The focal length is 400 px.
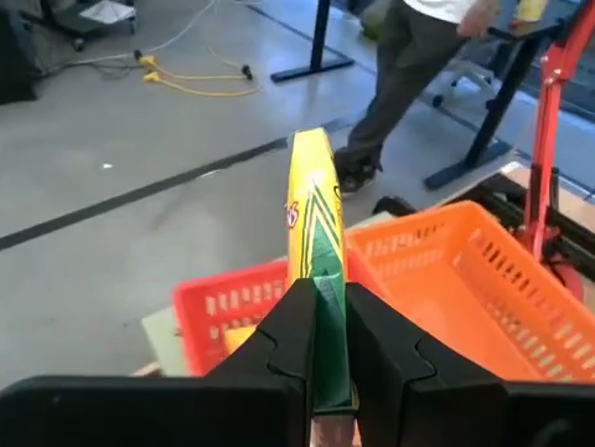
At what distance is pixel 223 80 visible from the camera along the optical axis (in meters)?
2.652

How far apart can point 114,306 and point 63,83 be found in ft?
5.666

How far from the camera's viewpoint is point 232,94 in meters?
2.514

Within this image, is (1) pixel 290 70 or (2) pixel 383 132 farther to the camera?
(1) pixel 290 70

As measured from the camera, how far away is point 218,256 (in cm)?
158.7

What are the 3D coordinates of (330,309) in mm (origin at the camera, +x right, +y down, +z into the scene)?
(8, 21, 98)

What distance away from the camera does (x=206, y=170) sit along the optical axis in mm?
1972

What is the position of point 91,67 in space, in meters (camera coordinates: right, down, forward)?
(-1.354, -1.020, 2.581)

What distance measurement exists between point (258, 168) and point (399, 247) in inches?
69.57

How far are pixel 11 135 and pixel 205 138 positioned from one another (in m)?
0.975

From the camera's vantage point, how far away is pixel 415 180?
6.706 feet

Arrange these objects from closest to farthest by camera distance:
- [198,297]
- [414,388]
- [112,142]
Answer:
1. [414,388]
2. [198,297]
3. [112,142]

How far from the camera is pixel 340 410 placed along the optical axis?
8.7cm

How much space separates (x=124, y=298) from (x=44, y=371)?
32.6 cm

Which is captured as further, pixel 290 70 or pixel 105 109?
pixel 290 70

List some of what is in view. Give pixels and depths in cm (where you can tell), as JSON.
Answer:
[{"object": "red basket", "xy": [217, 309]}, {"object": "block", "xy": [311, 212], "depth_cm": 11.8}]

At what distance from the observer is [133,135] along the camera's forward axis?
82.73 inches

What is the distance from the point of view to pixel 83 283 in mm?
1425
